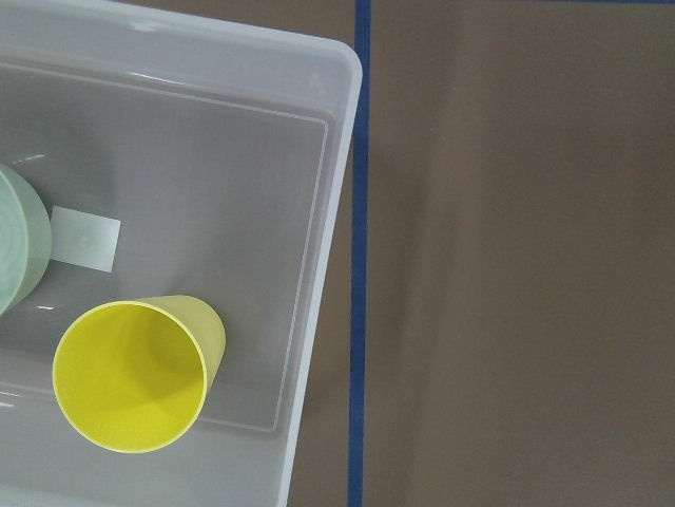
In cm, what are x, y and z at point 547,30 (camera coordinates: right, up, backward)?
(13.2, 14.2, -30.8)

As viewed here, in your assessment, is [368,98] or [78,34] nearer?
[78,34]

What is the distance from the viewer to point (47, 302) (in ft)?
1.06

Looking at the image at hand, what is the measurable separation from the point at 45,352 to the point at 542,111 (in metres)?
0.36

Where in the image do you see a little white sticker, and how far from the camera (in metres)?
(85,238), 0.320 metres

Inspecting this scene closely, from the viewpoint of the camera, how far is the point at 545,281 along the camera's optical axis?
32.0cm

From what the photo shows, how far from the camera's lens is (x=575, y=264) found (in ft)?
1.05

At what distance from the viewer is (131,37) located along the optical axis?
24.1 centimetres

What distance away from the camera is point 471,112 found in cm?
31.2

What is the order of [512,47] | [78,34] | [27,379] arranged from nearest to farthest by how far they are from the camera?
[78,34] → [512,47] → [27,379]

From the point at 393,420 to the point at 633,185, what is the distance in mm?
218

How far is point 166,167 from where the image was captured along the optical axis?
0.32 m

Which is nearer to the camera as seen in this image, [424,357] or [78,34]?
[78,34]

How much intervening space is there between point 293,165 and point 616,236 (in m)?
0.21

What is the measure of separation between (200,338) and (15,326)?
0.16 metres

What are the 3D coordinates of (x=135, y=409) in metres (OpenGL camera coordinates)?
(-0.114, -0.086, -0.277)

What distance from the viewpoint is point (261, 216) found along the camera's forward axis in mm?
317

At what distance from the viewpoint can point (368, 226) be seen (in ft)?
1.04
